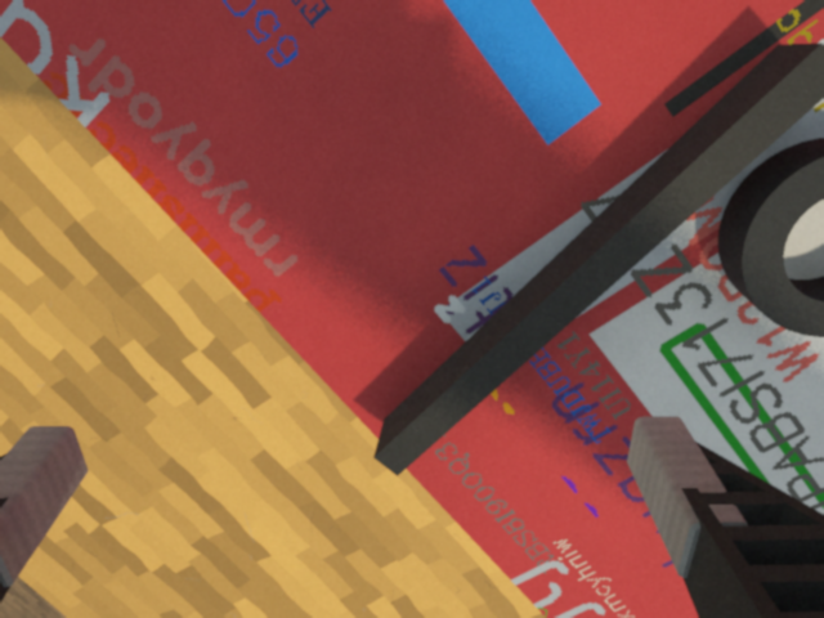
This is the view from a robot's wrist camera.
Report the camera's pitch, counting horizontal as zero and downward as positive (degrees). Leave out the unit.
67

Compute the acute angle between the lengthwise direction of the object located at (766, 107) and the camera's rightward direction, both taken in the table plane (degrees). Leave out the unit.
49

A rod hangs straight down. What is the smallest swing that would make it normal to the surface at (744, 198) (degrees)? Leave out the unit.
90

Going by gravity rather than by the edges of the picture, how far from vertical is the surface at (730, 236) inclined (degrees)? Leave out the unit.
0

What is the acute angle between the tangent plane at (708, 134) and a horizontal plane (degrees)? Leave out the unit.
90

